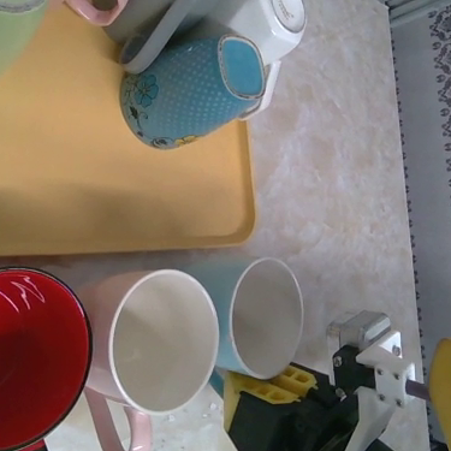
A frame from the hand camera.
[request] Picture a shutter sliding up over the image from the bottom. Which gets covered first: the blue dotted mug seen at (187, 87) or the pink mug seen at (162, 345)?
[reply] The pink mug
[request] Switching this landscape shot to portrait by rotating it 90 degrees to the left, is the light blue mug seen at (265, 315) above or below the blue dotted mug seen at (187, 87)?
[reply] Above
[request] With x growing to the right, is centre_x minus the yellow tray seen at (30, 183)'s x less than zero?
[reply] No
